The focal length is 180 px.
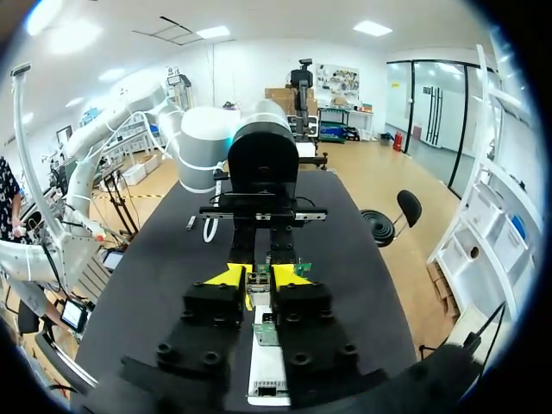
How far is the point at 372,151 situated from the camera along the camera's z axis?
3030mm

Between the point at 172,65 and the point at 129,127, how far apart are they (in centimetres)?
225.1

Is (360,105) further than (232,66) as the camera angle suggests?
Yes

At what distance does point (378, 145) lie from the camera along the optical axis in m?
3.39

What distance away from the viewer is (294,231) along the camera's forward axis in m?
0.46

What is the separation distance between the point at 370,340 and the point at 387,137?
4.59m

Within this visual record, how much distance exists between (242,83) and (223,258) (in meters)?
3.69

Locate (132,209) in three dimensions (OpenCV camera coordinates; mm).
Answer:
(-1726, 103, 1927)

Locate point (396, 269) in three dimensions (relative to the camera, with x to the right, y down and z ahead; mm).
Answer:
(990, 514, 1033)

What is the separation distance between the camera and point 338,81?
3.06 meters

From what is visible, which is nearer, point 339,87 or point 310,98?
point 310,98

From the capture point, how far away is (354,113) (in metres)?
3.29

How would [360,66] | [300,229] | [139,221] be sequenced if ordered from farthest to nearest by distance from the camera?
[360,66] > [139,221] > [300,229]

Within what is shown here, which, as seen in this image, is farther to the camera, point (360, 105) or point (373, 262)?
point (360, 105)

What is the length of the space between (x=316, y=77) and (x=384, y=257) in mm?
3579

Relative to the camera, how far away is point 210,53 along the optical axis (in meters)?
2.68

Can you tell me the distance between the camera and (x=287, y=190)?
17.7 cm

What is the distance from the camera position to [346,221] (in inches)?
18.75

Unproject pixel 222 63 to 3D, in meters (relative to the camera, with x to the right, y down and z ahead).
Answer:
(-0.834, -2.775, 2.819)

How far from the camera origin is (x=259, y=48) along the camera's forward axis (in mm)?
2658

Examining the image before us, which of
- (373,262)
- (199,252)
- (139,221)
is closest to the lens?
(373,262)

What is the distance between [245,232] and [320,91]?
405.6 cm

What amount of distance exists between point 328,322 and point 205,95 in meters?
4.06
